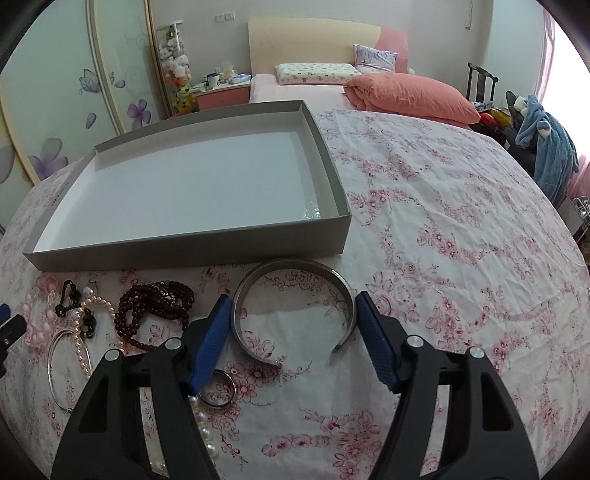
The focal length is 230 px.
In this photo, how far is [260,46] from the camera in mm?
1389

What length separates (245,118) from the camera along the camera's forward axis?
248 millimetres

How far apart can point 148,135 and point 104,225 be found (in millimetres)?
150

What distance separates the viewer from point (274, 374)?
0.325 feet

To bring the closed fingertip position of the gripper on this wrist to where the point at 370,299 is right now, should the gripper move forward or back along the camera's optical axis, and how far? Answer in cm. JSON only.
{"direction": "back", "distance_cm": 2.6}

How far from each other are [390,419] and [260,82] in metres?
1.89

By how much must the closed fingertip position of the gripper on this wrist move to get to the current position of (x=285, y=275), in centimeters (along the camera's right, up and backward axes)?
(-0.6, 1.5, -0.6)

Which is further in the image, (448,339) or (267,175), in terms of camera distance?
(267,175)

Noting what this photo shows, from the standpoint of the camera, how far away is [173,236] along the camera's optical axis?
0.11m

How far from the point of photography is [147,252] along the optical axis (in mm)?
118

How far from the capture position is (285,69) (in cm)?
138.2

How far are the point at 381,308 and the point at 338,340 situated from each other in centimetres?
3.1

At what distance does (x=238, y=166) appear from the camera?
20.5 centimetres

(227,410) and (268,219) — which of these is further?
(268,219)

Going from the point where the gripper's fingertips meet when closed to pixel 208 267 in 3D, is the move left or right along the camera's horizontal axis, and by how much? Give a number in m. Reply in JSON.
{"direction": "left", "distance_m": 0.056}

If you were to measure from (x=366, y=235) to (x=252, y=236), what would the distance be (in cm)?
8.0

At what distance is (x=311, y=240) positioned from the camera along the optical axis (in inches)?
4.97

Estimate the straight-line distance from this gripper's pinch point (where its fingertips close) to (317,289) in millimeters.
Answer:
14

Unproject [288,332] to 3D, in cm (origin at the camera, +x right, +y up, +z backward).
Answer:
(-0.3, -4.9, -11.3)

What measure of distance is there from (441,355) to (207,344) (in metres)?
0.09

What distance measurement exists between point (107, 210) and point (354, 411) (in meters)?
0.27

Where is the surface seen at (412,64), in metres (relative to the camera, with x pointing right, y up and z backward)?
(1.201, 1.797, -1.571)

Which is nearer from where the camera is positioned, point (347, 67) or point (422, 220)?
point (422, 220)

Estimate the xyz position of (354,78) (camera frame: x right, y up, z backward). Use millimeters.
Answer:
(342, 929, -1036)

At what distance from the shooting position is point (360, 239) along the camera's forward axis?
0.494ft

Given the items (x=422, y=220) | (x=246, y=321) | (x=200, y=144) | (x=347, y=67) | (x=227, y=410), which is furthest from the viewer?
(x=347, y=67)

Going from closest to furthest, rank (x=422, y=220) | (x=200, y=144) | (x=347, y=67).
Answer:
(x=422, y=220) → (x=200, y=144) → (x=347, y=67)
